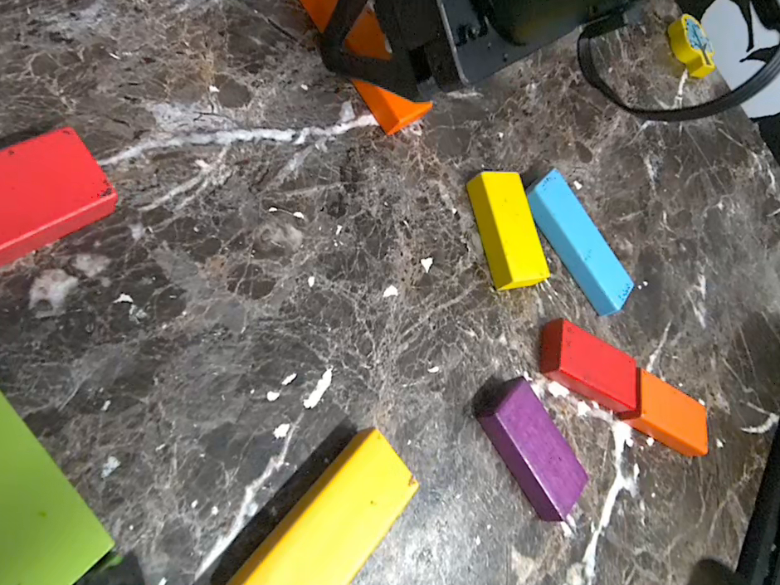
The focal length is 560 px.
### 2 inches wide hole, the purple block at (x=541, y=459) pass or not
yes

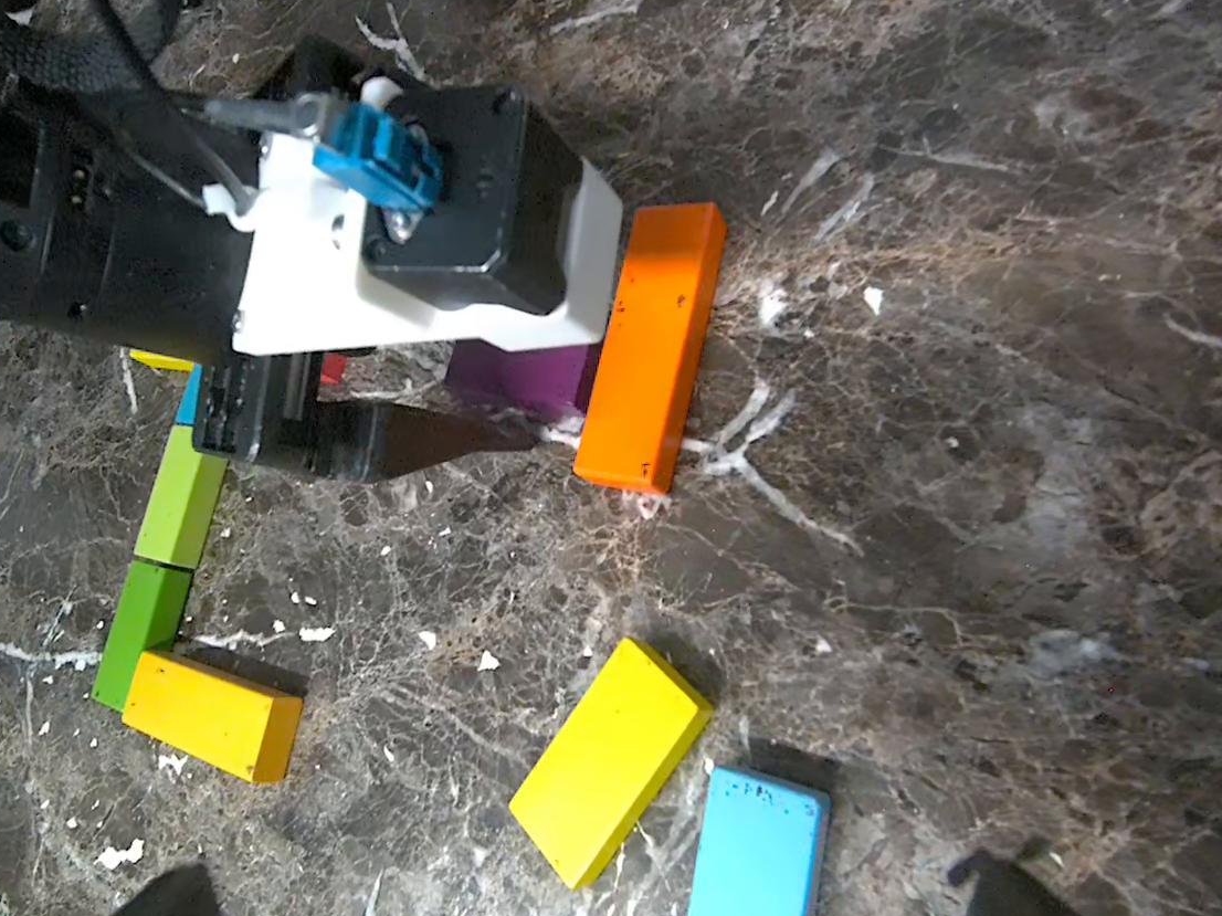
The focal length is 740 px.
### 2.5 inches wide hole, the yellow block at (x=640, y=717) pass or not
yes

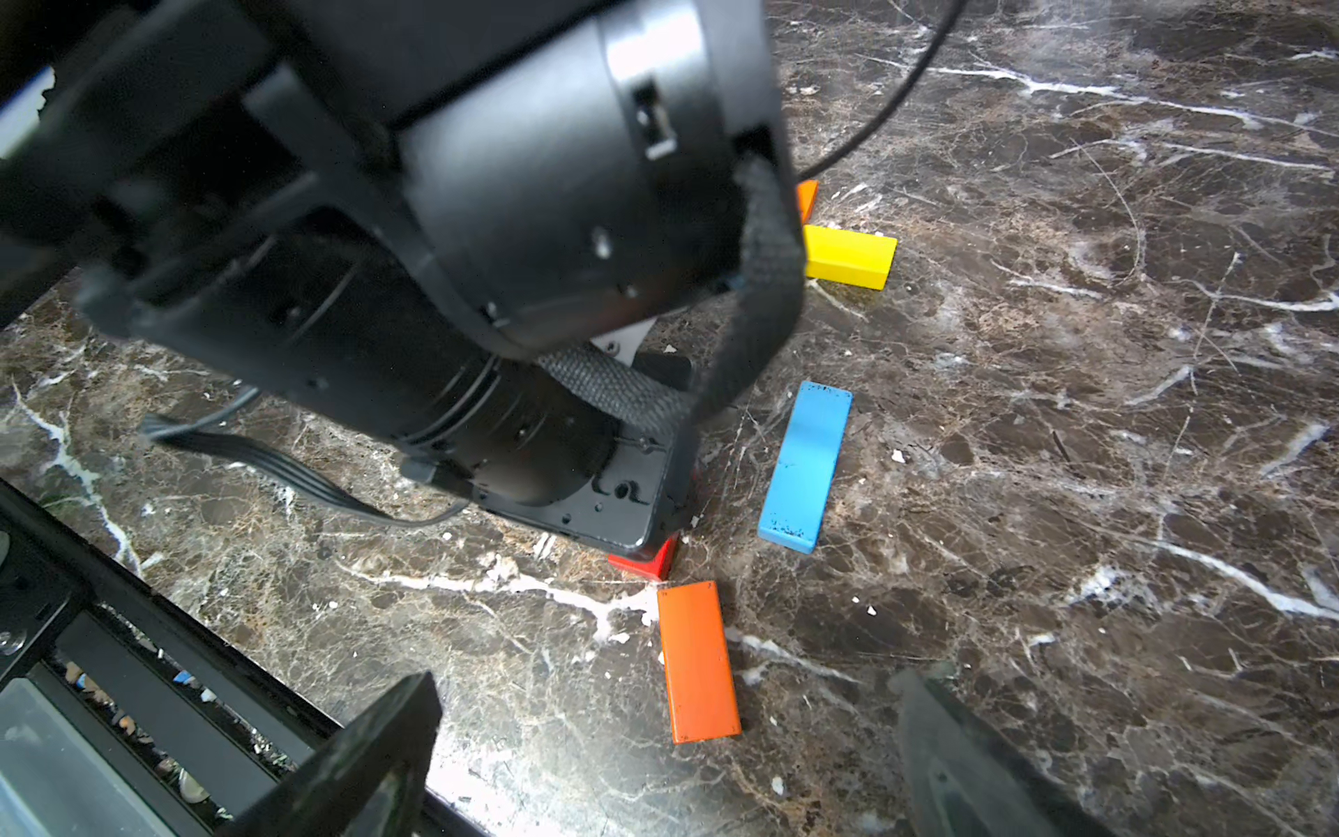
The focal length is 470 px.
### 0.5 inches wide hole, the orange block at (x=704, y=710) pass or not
no

